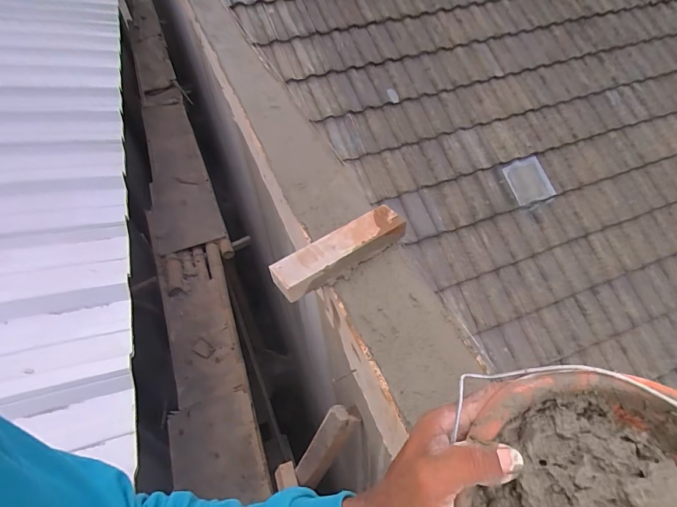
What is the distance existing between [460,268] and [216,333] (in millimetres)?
1490

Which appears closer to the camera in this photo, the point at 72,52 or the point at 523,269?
the point at 72,52

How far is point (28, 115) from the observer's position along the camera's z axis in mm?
1175

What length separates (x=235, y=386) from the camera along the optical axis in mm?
1971

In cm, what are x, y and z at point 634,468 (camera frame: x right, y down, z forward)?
(19.0, 13.9, 24.6)

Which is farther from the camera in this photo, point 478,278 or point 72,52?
point 478,278

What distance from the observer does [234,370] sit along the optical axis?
204.5 cm

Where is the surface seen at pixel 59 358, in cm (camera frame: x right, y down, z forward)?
(-50.7, 19.1, 69.5)

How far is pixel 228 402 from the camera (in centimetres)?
191.9

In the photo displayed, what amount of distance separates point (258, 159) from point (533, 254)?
200.3 centimetres

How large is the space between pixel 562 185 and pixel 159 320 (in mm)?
2641

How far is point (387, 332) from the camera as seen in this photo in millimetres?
537

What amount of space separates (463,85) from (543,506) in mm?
2606

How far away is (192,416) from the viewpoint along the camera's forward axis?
1.883m

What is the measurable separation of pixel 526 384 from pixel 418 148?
2.187 m

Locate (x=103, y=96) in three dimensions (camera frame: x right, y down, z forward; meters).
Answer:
(-0.815, -0.544, 1.323)

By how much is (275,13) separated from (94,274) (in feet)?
6.341

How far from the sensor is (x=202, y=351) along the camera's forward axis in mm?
2098

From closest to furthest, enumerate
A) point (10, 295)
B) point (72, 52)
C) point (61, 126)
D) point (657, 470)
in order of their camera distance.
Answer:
point (657, 470)
point (10, 295)
point (61, 126)
point (72, 52)

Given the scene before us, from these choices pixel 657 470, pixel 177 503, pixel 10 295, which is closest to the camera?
pixel 657 470

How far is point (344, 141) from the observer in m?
2.335

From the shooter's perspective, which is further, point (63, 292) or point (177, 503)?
point (63, 292)

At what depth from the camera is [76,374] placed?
670 millimetres
